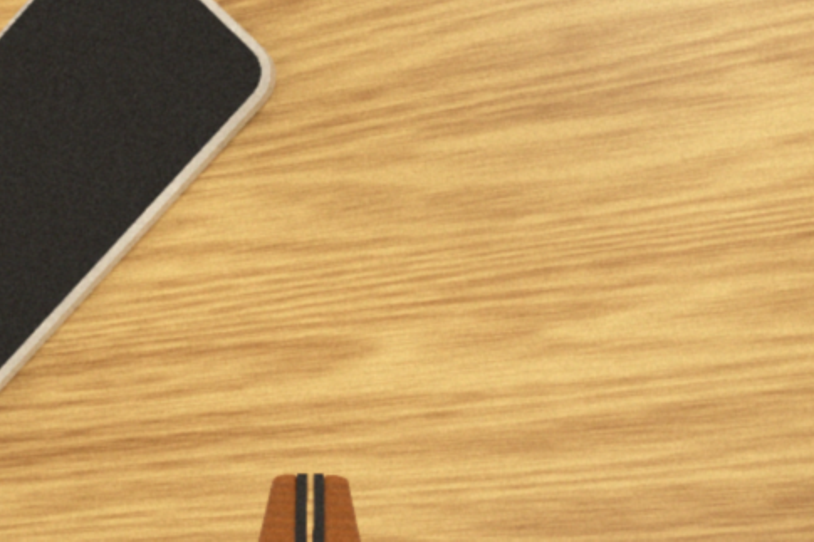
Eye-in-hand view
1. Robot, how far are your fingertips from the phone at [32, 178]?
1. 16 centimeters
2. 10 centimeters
1.
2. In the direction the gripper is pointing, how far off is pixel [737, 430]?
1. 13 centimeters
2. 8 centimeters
2.
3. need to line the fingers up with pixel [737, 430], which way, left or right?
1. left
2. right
2.
